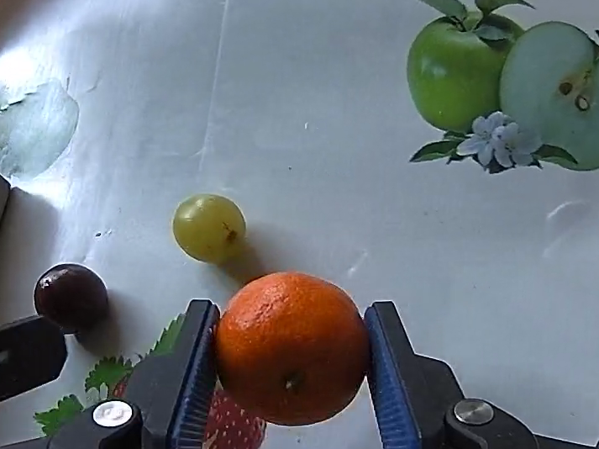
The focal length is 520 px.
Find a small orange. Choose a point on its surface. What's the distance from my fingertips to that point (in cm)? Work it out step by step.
Where the fingertips would meet: at (292, 325), depth ~ 12.9 cm
Small orange: at (291, 340), depth ~ 10.2 cm
Forward = object depth - fingertip depth = 10.2 - 12.9 = -2.7 cm
Right of the fingertips ~ 0.0 cm
Down from the fingertips ~ -0.4 cm
Total distance = sqrt(forward**2 + right**2 + down**2) = sqrt((-2.7)**2 + 0.0**2 + (-0.4)**2) = 2.7 cm
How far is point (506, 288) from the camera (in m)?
0.141
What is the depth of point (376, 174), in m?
0.176
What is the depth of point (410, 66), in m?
0.188
